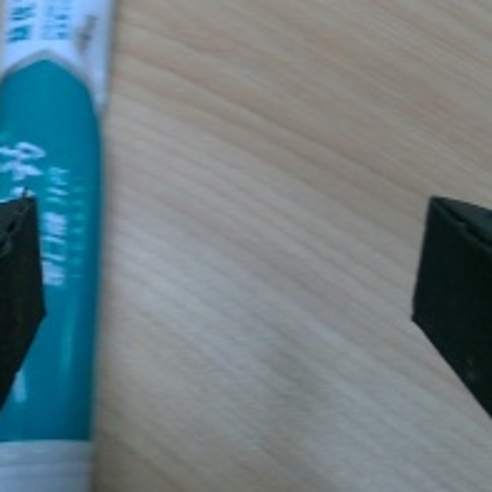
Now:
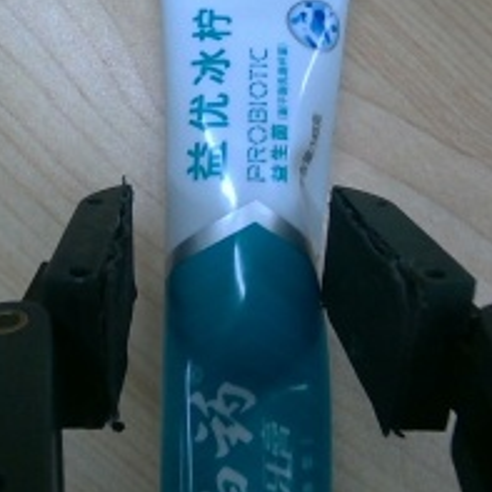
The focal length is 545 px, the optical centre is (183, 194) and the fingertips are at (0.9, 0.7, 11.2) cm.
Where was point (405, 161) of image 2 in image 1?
[164, 56]
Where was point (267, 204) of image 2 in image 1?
[53, 49]
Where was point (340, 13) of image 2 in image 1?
out of view
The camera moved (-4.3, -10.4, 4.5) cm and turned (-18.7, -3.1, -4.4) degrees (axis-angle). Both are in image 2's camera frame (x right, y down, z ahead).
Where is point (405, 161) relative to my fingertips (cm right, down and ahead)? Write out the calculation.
Match in image 1: (164, 56)
Lens distortion: small
Corrected for the turn = (164, 56) rotated by (18.7, 3.1, 4.4) degrees = (213, -159)
Shift in y = -159 - 161 = -320 px
Pixels from centre = -159 - 194 = -353 px
Depth = (focal length * move down - pixels from centre * move ahead) / shift = (545 * (-10.4) - (-353) * 4.5) / (-320) = (-5668 - (-1588.5)) / (-320) = -4079.5 / (-320) = 12.7 cm
Right of the camera = (x - centre x) * depth / focal length = (405 - 183) * 12.7 / 545 = 5.2 cm
Down from the camera = (y - centre y) * depth / focal length = (161 - 194) * 12.7 / 545 = -0.8 cm
Offset = (right, down, depth) - fingertips = (5.2, -0.8, 12.7) - (0.9, 0.7, 11.2) = (4.3, -1.5, 1.5) cm
Is that point where the fingertips would close? no
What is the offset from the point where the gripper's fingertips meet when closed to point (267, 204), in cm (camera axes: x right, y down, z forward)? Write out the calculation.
Match in image 1: (53, 49)
Lens distortion: small
Corrected for the turn = (53, 49) rotated by (18.7, 3.1, 4.4) degrees = (86, -175)
Shift in y = -175 - 204 = -379 px
Pixels from centre = -175 - 194 = -369 px
Depth = (focal length * move down - pixels from centre * move ahead) / shift = (545 * (-10.4) - (-369) * 4.5) / (-379) = (-5668 - (-1660.5)) / (-379) = -4007.5 / (-379) = 10.6 cm
Right of the camera = (x - centre x) * depth / focal length = (267 - 183) * 10.6 / 545 = 1.6 cm
Down from the camera = (y - centre y) * depth / focal length = (204 - 194) * 10.6 / 545 = 0.2 cm
Offset = (right, down, depth) - fingertips = (1.6, 0.2, 10.6) - (0.9, 0.7, 11.2) = (0.7, -0.5, -0.6) cm
Is that point where the fingertips would close? yes
